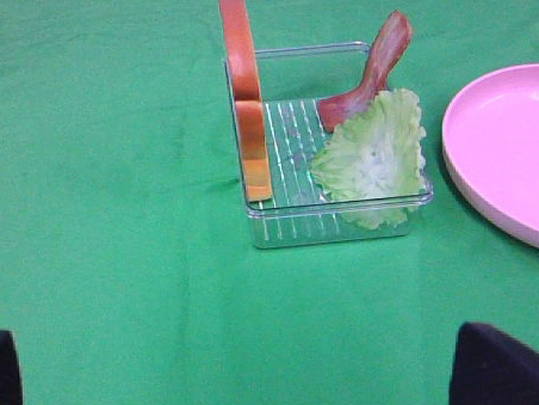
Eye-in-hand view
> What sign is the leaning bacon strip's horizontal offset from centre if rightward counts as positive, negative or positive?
positive
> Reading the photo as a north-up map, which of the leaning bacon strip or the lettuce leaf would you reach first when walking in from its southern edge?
the lettuce leaf
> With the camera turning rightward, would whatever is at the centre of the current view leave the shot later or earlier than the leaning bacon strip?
earlier
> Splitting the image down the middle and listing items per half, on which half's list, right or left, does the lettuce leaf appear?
right
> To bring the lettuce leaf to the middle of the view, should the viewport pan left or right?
right
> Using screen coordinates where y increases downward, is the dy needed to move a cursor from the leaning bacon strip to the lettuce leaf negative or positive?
positive
